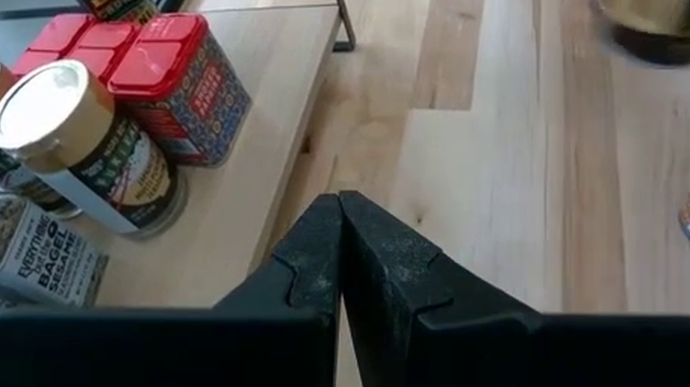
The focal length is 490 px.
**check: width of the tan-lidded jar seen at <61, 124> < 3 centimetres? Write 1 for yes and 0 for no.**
0

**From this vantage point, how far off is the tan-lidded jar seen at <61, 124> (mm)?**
233 millimetres

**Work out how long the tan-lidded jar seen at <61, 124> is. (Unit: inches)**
4.6 inches

